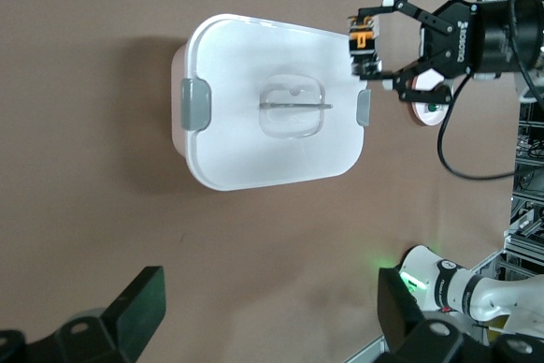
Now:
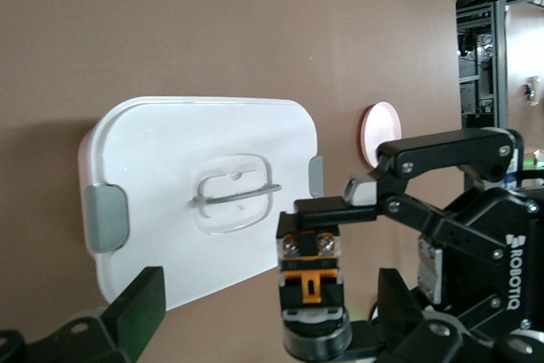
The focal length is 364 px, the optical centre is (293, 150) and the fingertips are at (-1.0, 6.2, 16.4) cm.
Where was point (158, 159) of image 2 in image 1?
[235, 66]
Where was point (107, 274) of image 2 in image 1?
[193, 149]
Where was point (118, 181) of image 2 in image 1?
[205, 77]
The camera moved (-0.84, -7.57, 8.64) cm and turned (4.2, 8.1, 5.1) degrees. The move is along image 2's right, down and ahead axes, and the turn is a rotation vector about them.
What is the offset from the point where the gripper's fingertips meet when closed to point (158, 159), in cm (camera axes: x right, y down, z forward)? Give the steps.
Same point in image 1: (235, 66)
Lens distortion: small
With the camera's turn undone = (235, 66) rotated by (-4.2, -8.1, -5.1) degrees = (176, 99)
Disparity in y = 99 − 159 = -60 px
Pixels from centre = 99 − 150 = -51 px
Depth = (focal length × move down − pixels from centre × move ahead) ÷ disparity = (364 × (-7.57) − (-51) × 8.64) ÷ (-60) = (-2755.48 − (-440.64)) ÷ (-60) = -2314.84 ÷ (-60) = 38.6 cm
Right of the camera ≈ -14.5 cm
Down from the camera ≈ 0.9 cm
Offset = (right, down, depth) − fingertips = (-14.5, 0.9, 38.6) − (-1.0, 6.2, 16.4) = (-13.5, -5.3, 22.2) cm
Between the fingers? no
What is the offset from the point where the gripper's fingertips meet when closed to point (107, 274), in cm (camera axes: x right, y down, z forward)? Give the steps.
Same point in image 1: (193, 149)
Lens distortion: small
With the camera's turn undone = (193, 149) rotated by (-4.2, -8.1, -5.1) degrees = (136, 188)
Disparity in y = 188 − 274 = -86 px
Pixels from centre = 188 − 150 = 38 px
Depth = (focal length × move down − pixels from centre × move ahead) ÷ disparity = (364 × (-7.57) − 38 × 8.64) ÷ (-86) = (-2755.48 − 328.32) ÷ (-86) = -3083.8 ÷ (-86) = 35.9 cm
Right of the camera ≈ -18.6 cm
Down from the camera ≈ 12.3 cm
Offset = (right, down, depth) − fingertips = (-18.6, 12.3, 35.9) − (-1.0, 6.2, 16.4) = (-17.6, 6.1, 19.5) cm
Between the fingers? no
